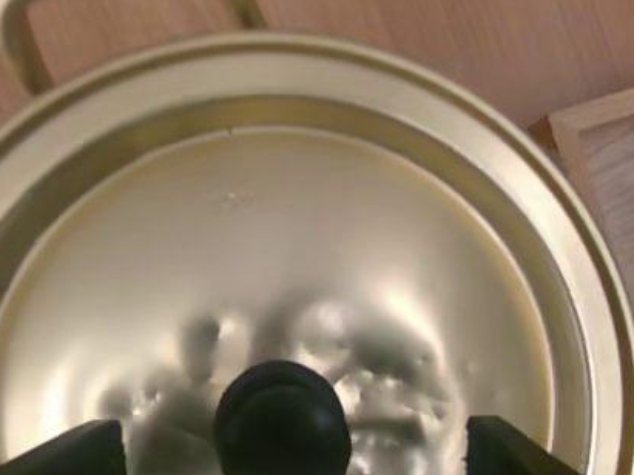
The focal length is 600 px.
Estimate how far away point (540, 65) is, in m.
0.217
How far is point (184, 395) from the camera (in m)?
0.132
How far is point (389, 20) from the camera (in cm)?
21.1
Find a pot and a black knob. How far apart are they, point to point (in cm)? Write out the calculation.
Pot: pixel (198, 212), depth ≈ 13.5 cm
Black knob: pixel (281, 427), depth ≈ 11.4 cm
Offset in the image plane ≈ 4.9 cm
Depth offset = 13.5 - 11.4 = 2.1 cm
Total distance = √(offset in the image plane² + depth offset²) = √(4.9² + 2.1²) = 5.3 cm
